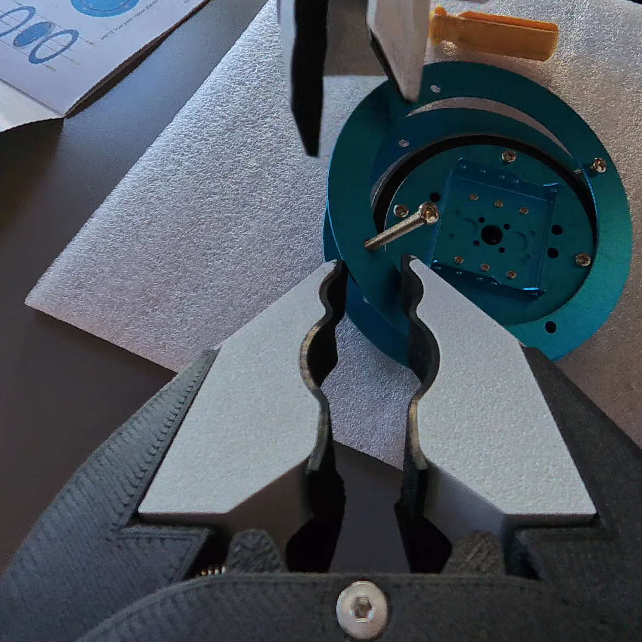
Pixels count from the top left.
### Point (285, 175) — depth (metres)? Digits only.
0.214

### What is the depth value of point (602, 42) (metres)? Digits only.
0.227

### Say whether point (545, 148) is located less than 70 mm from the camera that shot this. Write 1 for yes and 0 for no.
0

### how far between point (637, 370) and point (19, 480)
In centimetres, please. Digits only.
23.6

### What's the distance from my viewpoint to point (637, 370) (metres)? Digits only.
0.161

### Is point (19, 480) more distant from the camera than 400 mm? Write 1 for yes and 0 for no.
0

